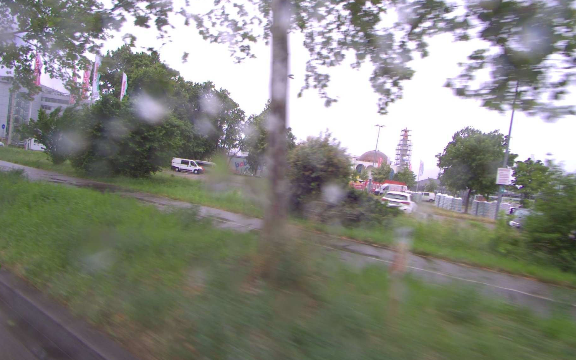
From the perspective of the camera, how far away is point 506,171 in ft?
78.0

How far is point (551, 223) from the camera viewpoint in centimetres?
837

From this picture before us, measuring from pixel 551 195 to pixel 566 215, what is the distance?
1227 mm

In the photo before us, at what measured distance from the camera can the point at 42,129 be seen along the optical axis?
22411 millimetres

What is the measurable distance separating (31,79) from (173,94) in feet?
44.6

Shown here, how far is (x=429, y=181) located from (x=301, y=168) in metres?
63.1

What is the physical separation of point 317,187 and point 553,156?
7.23 meters

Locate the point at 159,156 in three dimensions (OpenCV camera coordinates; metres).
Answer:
(-7.67, -1.33, 18.70)

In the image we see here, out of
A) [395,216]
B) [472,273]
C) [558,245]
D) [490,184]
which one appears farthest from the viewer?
[490,184]

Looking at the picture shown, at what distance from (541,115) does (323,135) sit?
1003 centimetres

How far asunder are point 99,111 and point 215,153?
61.8m

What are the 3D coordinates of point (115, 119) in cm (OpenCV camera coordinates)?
(-975, -326, 1780)

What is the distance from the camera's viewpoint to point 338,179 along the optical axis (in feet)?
40.0

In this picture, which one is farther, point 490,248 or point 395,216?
point 395,216

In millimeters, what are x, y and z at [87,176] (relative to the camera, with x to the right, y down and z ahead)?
(-11953, -211, 18717)

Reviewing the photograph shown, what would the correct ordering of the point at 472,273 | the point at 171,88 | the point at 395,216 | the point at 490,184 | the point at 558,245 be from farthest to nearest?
the point at 490,184
the point at 395,216
the point at 558,245
the point at 472,273
the point at 171,88

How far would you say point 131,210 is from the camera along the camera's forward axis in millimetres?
6409

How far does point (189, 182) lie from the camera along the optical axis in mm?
21371

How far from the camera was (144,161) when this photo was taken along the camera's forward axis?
18346 millimetres

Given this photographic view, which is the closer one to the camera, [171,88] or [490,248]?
[171,88]

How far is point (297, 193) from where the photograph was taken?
12.3m

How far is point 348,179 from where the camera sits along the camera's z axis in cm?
1103

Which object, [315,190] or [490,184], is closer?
[315,190]
